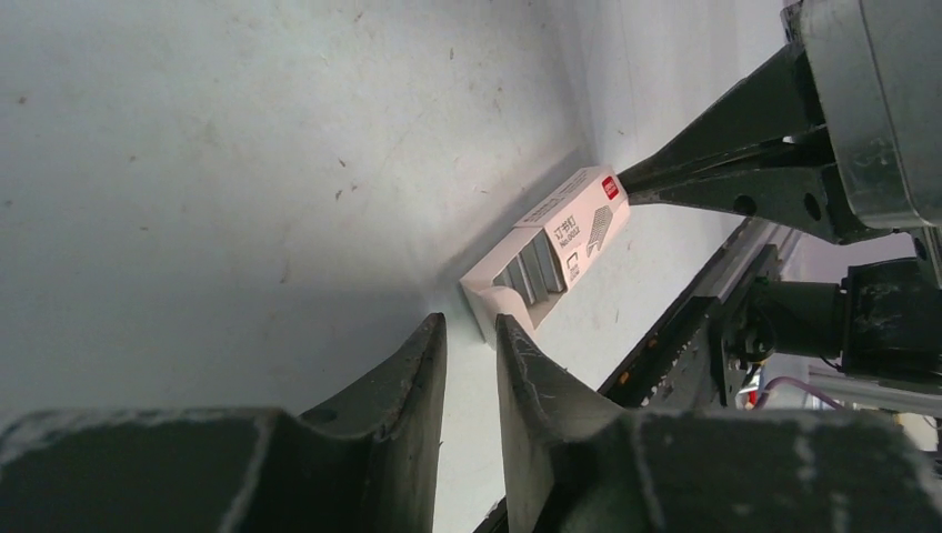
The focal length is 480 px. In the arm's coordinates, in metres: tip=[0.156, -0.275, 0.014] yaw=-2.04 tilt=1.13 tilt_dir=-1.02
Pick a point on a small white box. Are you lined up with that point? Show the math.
Small white box: at (580, 217)
Spot straight below the gripper: (444, 322)
Offset right in the image ≈ 0.053 m
Offset up in the image ≈ 0.037 m
Image right, in the arm's axes = (cos(yaw), sin(yaw)) = (cos(-2.04), sin(-2.04)) = (-0.452, -0.892)
Image up, in the arm's axes = (-sin(yaw), cos(yaw)) = (0.892, -0.452)
Move = offset right * image right + offset up * image up = 0.053 * (-0.452, -0.892) + 0.037 * (0.892, -0.452) = (0.009, -0.064) m
New position = tip + move = (0.156, -0.275) + (0.009, -0.064) = (0.165, -0.339) m
Length of the move = sqrt(0.009^2 + (-0.064)^2) = 0.065 m
Lined up (within 0.02 m)? 0.065 >= 0.02, so no
